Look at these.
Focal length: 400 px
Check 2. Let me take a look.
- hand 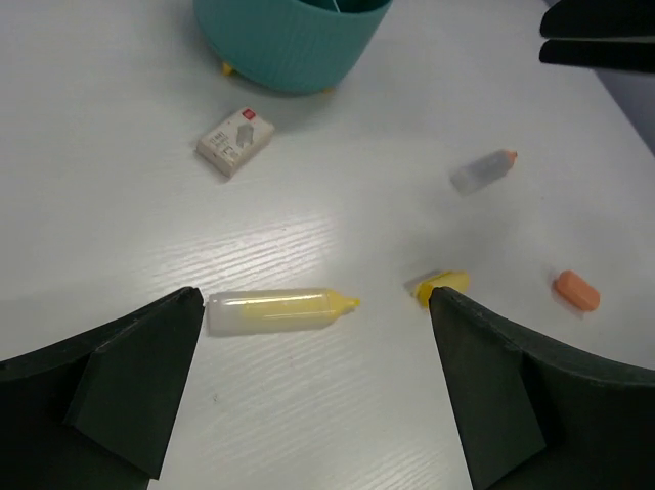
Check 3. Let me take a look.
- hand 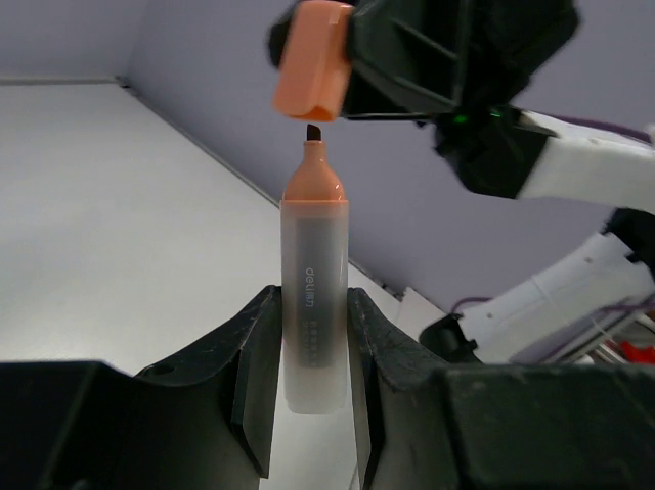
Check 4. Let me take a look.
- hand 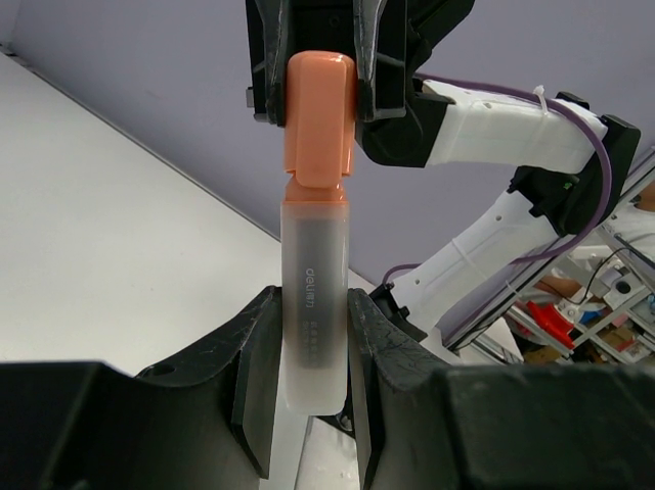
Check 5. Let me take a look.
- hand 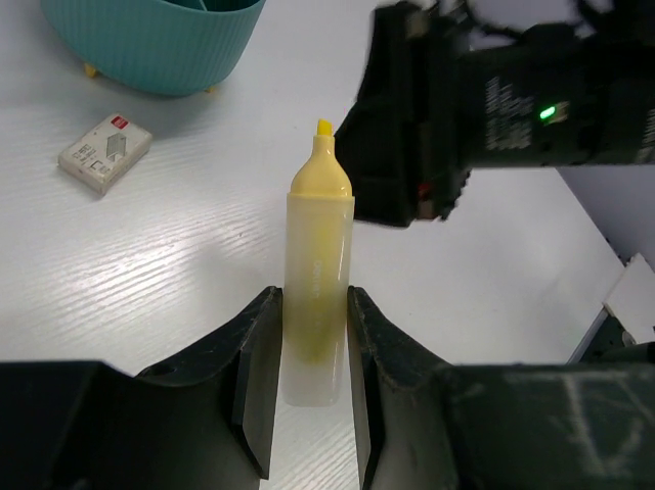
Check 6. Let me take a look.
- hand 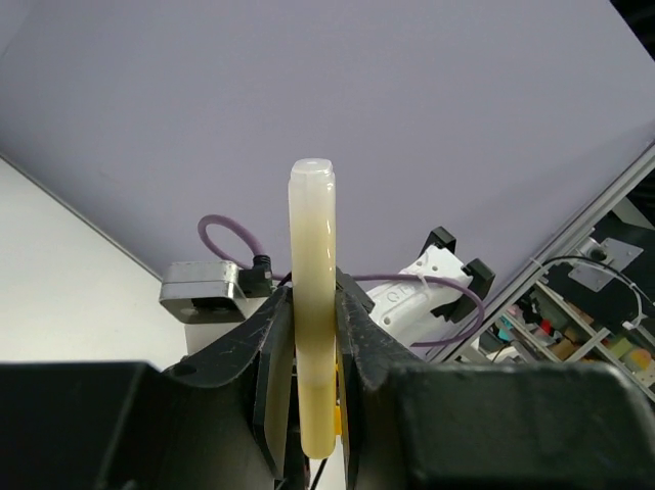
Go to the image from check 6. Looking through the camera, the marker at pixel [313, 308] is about 0.133 metres away.
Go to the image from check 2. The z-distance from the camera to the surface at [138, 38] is 0.309 metres.
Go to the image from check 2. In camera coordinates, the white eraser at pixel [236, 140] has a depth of 0.288 metres.
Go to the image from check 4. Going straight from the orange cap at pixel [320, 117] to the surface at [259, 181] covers 0.673 metres.
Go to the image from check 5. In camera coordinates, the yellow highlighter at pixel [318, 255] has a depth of 0.136 metres.
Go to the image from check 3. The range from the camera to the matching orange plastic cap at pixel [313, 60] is 0.130 metres.
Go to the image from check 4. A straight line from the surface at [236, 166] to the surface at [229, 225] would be 0.136 metres long.
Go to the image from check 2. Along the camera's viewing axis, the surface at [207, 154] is 0.284 metres out.
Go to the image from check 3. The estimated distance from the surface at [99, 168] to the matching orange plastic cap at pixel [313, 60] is 0.547 metres.
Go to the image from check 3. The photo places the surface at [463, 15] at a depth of 0.189 metres.
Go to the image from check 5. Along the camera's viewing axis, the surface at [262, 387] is 0.098 metres out.
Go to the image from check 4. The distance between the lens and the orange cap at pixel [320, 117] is 0.125 metres.
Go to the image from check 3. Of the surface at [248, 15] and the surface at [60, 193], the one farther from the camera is the surface at [248, 15].
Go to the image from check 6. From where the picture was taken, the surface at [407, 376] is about 0.034 metres away.
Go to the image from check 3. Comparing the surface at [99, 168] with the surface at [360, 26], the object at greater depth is the surface at [99, 168].
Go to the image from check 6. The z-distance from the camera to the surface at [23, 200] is 0.653 metres.
